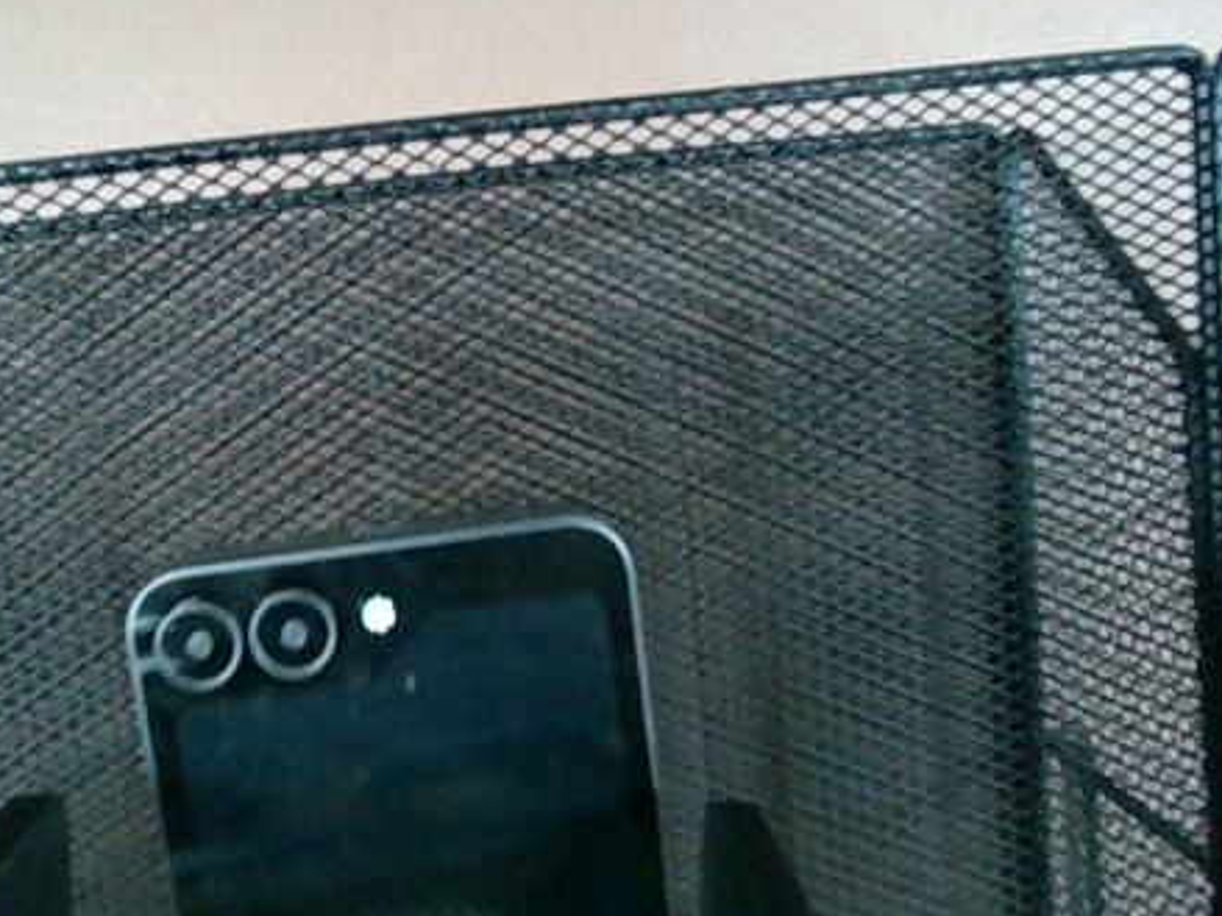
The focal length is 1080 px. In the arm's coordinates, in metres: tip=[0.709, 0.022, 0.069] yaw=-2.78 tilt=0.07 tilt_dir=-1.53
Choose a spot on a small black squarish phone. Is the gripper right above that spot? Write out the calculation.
Small black squarish phone: at (405, 853)
Where the gripper would land: (395, 828)
Gap right in the image ≈ 0.002 m
Gap up in the image ≈ 0.002 m
Image right, in the arm's axes = (cos(yaw), sin(yaw)) = (cos(-2.78), sin(-2.78)) = (-0.935, -0.354)
Image up, in the arm's axes = (-sin(yaw), cos(yaw)) = (0.354, -0.935)
Move = gap right × image right + gap up × image up = 0.002 × (-0.935, -0.354) + 0.002 × (0.354, -0.935) = (-0.001, -0.003) m
Target = tip + move = (0.709, 0.022) + (-0.001, -0.003) = (0.708, 0.019) m
Distance to move = √((-0.001)² + (-0.003)²) = 0.003 m
Lined up (within 0.02 m)? 0.003 < 0.02, so yes
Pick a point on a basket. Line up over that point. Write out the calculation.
Basket: at (405, 324)
Where the gripper would land: (395, 828)
Gap right in the image ≈ 0.001 m
Gap up in the image ≈ 0.080 m
Image right, in the arm's axes = (cos(yaw), sin(yaw)) = (cos(-2.78), sin(-2.78)) = (-0.935, -0.354)
Image up, in the arm's axes = (-sin(yaw), cos(yaw)) = (0.354, -0.935)
Move = gap right × image right + gap up × image up = 0.001 × (-0.935, -0.354) + 0.080 × (0.354, -0.935) = (0.027, -0.075) m
Target = tip + move = (0.709, 0.022) + (0.027, -0.075) = (0.736, -0.053) m
Distance to move = √(0.027² + (-0.075)²) = 0.080 m
Lined up before moving (within 0.02 m)? 0.080 ≥ 0.02, so no
